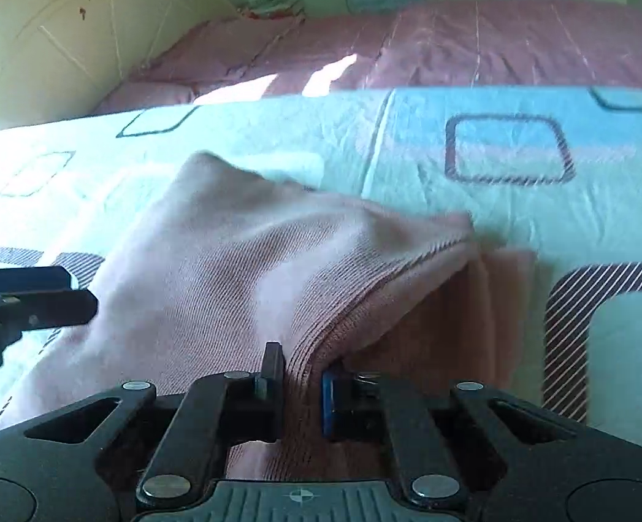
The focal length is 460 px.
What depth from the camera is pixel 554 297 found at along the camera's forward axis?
0.25 metres

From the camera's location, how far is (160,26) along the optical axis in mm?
1650

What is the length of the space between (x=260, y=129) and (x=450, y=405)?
430mm

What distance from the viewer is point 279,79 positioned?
1321mm

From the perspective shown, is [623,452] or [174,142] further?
[174,142]

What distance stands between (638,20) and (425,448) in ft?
5.85

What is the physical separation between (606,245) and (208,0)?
7.302 feet

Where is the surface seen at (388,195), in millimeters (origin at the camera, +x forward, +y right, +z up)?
(345, 51, 49)

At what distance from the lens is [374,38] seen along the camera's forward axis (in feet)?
4.85

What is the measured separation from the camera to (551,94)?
415 mm

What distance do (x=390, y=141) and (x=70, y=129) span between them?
1.731 feet

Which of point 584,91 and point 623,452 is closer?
point 623,452

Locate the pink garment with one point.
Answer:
(253, 262)

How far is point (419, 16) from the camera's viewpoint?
1.45 metres

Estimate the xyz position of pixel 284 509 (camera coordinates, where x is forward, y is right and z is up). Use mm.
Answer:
(55, -5, -33)

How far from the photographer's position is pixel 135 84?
142.4 cm

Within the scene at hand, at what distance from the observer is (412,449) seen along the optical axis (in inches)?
2.66

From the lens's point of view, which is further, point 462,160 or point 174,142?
point 174,142
